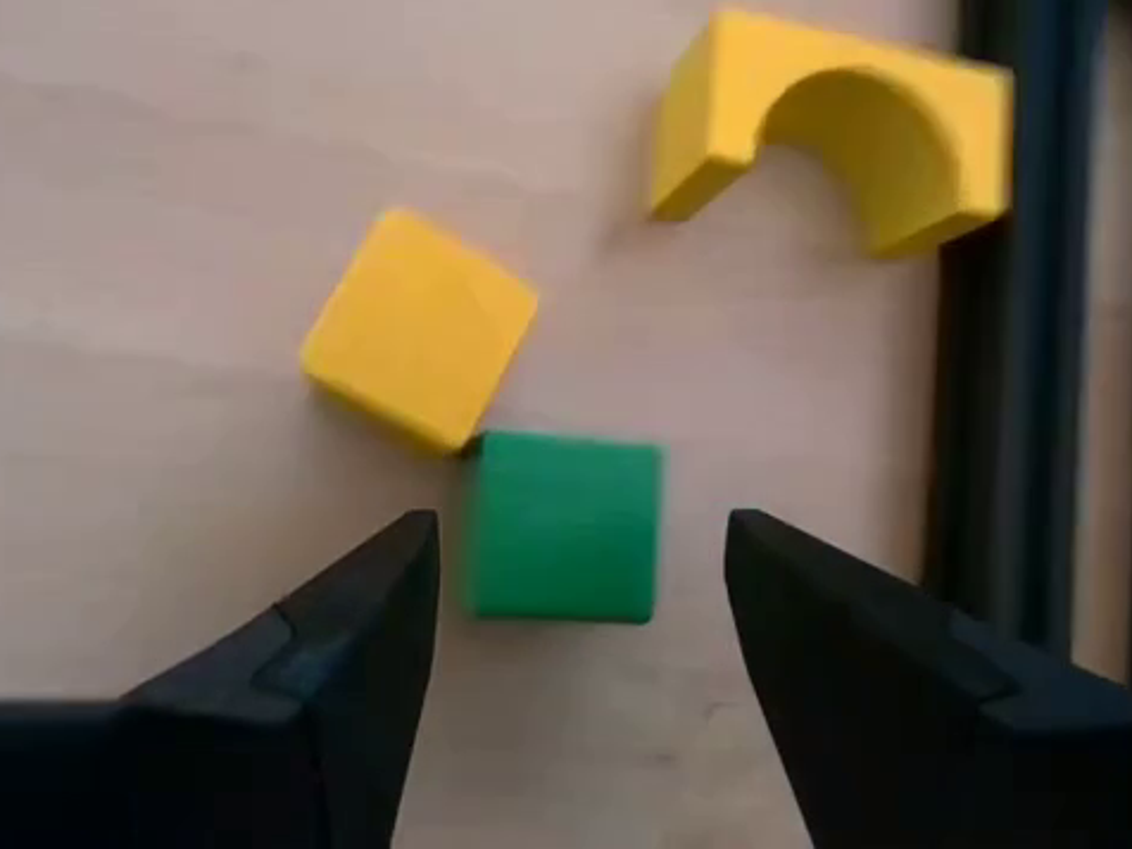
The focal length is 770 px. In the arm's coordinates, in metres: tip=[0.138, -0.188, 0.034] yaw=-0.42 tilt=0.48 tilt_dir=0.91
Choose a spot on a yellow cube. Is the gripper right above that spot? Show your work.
Yellow cube: at (419, 324)
Spot straight below the gripper: (566, 546)
Gap right in the image ≈ -0.025 m
Gap up in the image ≈ 0.037 m
Image right, in the arm's axes = (cos(yaw), sin(yaw)) = (cos(-0.42), sin(-0.42)) = (0.913, -0.408)
Image up, in the arm's axes = (-sin(yaw), cos(yaw)) = (0.408, 0.913)
Move = gap right * image right + gap up * image up = -0.025 * (0.913, -0.408) + 0.037 * (0.408, 0.913) = (-0.008, 0.044) m
Goal = tip + move = (0.138, -0.188) + (-0.008, 0.044) = (0.130, -0.144) m
Distance to move = sqrt((-0.008)^2 + 0.044^2) = 0.045 m
Lined up (within 0.02 m)? 0.045 >= 0.02, so no
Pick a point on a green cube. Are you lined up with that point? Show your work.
Green cube: at (567, 529)
Spot straight below the gripper: (566, 546)
Gap right in the image ≈ 0.001 m
Gap up in the image ≈ 0.004 m
Image right, in the arm's axes = (cos(yaw), sin(yaw)) = (cos(-0.42), sin(-0.42)) = (0.913, -0.408)
Image up, in the arm's axes = (-sin(yaw), cos(yaw)) = (0.408, 0.913)
Move = gap right * image right + gap up * image up = 0.001 * (0.913, -0.408) + 0.004 * (0.408, 0.913) = (0.003, 0.003) m
Goal = tip + move = (0.138, -0.188) + (0.003, 0.003) = (0.141, -0.185) m
Distance to move = sqrt(0.003^2 + 0.003^2) = 0.004 m
Lined up (within 0.02 m)? 0.004 < 0.02, so yes
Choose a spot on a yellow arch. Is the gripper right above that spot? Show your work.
Yellow arch: at (833, 124)
Spot straight below the gripper: (566, 546)
Gap right in the image ≈ 0.062 m
Gap up in the image ≈ 0.088 m
Image right, in the arm's axes = (cos(yaw), sin(yaw)) = (cos(-0.42), sin(-0.42)) = (0.913, -0.408)
Image up, in the arm's axes = (-sin(yaw), cos(yaw)) = (0.408, 0.913)
Move = gap right * image right + gap up * image up = 0.062 * (0.913, -0.408) + 0.088 * (0.408, 0.913) = (0.093, 0.055) m
Goal = tip + move = (0.138, -0.188) + (0.093, 0.055) = (0.231, -0.133) m
Distance to move = sqrt(0.093^2 + 0.055^2) = 0.108 m
Lined up (within 0.02 m)? 0.108 >= 0.02, so no
